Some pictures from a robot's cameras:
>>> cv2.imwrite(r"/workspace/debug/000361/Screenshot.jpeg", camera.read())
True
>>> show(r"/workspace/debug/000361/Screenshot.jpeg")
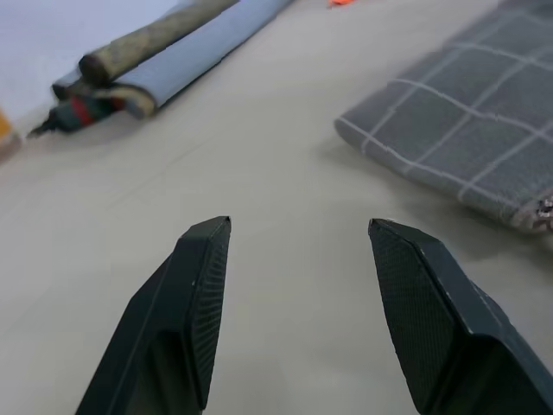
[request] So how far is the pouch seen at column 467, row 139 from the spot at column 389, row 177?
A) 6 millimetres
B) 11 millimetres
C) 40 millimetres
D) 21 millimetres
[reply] C) 40 millimetres
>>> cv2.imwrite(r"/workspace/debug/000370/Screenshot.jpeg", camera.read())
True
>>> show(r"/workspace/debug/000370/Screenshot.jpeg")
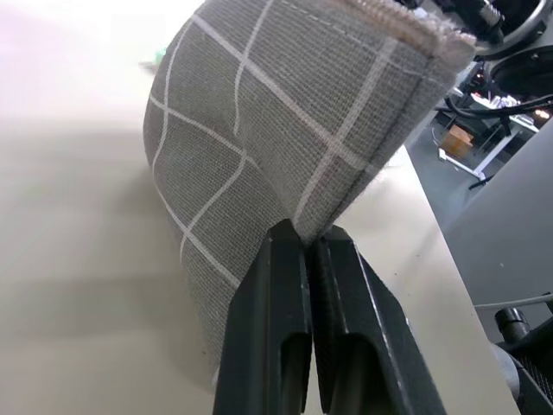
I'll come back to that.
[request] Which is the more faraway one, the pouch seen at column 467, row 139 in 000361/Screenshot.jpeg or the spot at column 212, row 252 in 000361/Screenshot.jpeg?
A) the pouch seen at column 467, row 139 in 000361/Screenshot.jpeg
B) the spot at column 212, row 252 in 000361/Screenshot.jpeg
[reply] A) the pouch seen at column 467, row 139 in 000361/Screenshot.jpeg
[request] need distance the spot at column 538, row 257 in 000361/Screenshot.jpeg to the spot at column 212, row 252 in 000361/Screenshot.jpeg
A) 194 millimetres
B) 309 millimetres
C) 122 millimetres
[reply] C) 122 millimetres
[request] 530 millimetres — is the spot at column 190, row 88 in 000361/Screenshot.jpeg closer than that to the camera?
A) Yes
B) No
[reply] A) Yes
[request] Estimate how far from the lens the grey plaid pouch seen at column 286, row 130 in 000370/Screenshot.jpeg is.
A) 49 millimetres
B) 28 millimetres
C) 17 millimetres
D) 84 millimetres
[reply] D) 84 millimetres
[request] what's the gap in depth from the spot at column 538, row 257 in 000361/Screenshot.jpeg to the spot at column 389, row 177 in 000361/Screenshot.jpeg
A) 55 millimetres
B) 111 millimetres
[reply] A) 55 millimetres
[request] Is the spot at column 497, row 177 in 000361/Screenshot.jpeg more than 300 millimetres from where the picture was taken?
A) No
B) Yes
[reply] A) No
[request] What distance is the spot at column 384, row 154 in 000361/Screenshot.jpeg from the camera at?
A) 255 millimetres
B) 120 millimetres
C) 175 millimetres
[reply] C) 175 millimetres
